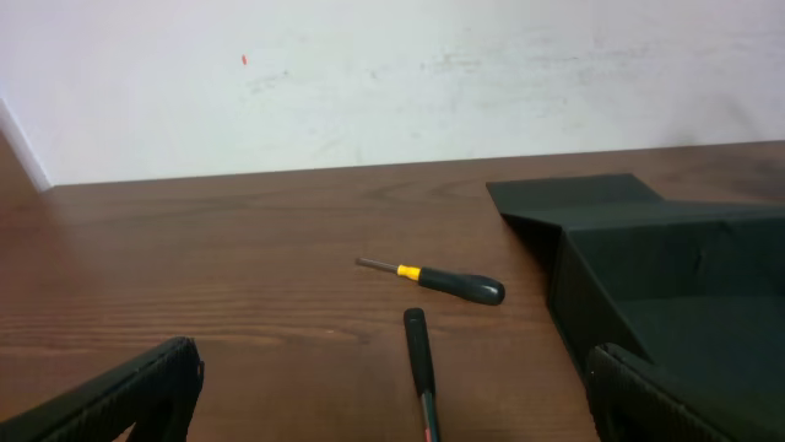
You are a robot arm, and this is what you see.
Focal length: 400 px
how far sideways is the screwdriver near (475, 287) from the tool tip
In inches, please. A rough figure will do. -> Lining my fingers up with the screwdriver near (475, 287) takes a sideways move of 3 in to the right.
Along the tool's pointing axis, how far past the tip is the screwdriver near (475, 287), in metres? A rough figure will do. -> In the pointing direction, the distance still to close between the jaws and the screwdriver near (475, 287) is 0.21 m.
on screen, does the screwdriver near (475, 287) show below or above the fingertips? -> In the photo, the screwdriver near (475, 287) is above the fingertips.
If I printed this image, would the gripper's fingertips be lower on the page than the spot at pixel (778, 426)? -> No.
